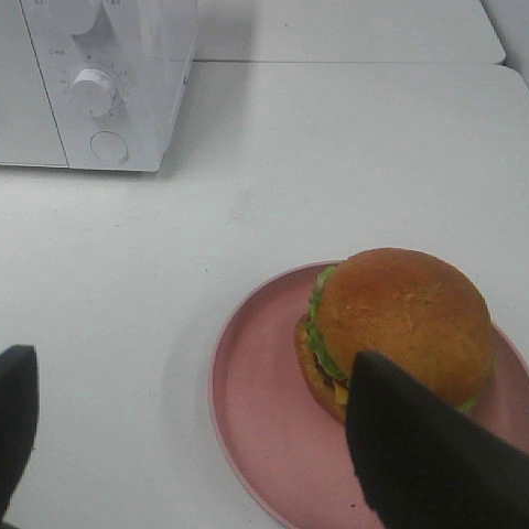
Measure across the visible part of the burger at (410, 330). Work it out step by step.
Real size ≈ 12.4 cm
Opposite edges: (295, 341), (491, 323)
Size in the image = √((491 − 295)² + (341 − 323)²) = 197 px
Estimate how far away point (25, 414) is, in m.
0.108
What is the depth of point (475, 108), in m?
0.600
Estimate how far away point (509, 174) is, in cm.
52.7
